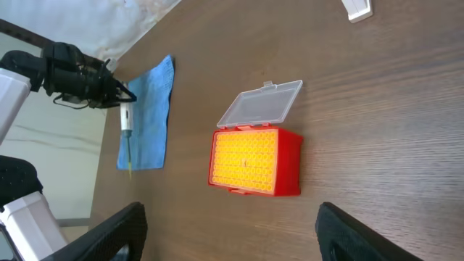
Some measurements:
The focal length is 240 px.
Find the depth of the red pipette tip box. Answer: 312 millimetres
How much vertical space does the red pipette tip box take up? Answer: 58 millimetres
